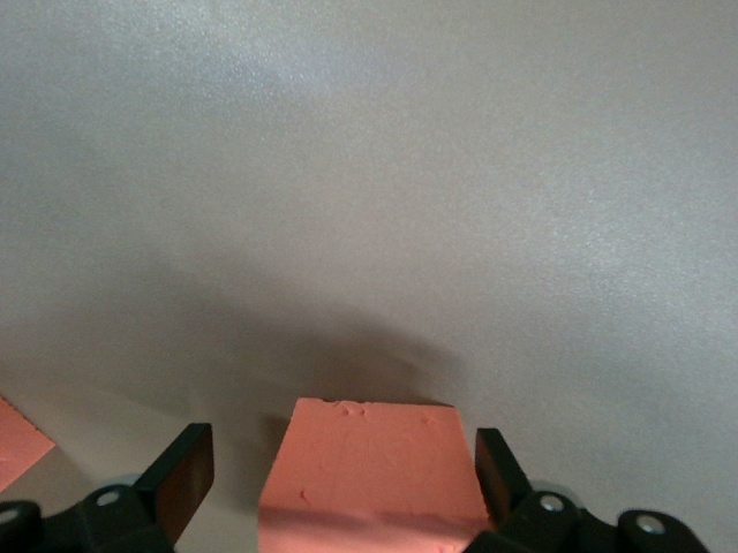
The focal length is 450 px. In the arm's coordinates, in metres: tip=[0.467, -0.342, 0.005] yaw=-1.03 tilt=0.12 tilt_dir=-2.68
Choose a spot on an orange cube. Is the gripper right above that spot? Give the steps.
Orange cube: pixel (371, 479)
Spot straight below the gripper: (344, 450)
Offset right in the image ≈ 0.010 m
Offset up in the image ≈ 0.011 m (as if seen from straight overhead; perspective puts the point's pixel below the landing spot)
Image right, in the arm's axes = (cos(yaw), sin(yaw)) = (cos(-1.03), sin(-1.03)) = (0.515, -0.857)
Image up, in the arm's axes = (-sin(yaw), cos(yaw)) = (0.857, 0.515)
Move = offset right × image right + offset up × image up = 0.010 × (0.515, -0.857) + 0.011 × (0.857, 0.515) = (0.015, -0.003) m
Goal = tip + move = (0.467, -0.342) + (0.015, -0.003) = (0.482, -0.345) m
Length of the move = √(0.015² + (-0.003)²) = 0.015 m
Lined up (within 0.02 m)? 0.015 < 0.02, so yes
